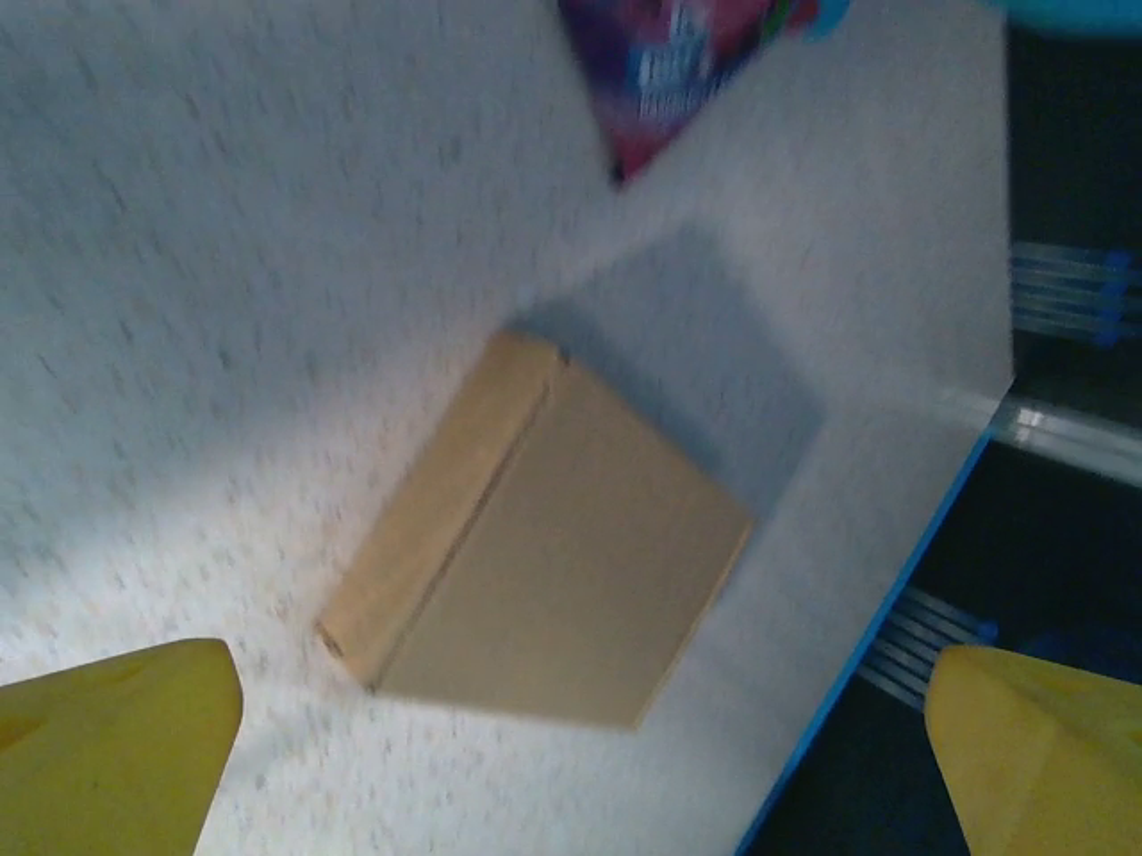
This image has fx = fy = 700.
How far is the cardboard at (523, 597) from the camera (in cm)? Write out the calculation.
Physical span ≈ 13.6 cm
Endpoints: (457, 704), (636, 416)
Span in the image = √((636 − 457)² + (704 − 416)²) = 339 px
Depth = focal length × physical span / span in the image = 700 × 13.6 / 339 = 28.1 cm
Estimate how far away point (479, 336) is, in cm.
27.7
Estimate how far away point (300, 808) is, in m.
0.295
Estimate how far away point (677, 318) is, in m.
0.357
